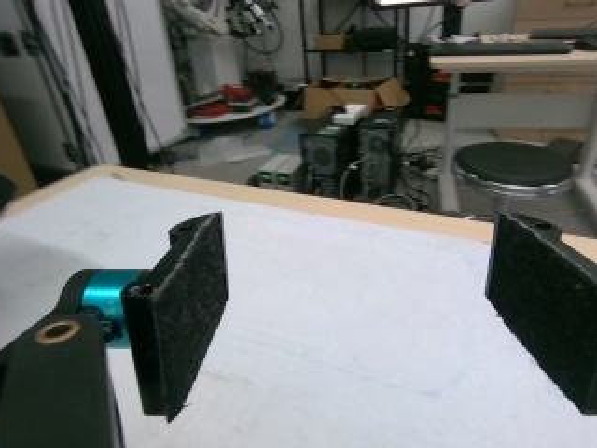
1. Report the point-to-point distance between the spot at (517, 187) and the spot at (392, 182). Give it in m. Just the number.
0.86
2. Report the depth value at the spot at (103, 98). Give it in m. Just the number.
1.37
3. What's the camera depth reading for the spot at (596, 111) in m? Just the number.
1.57
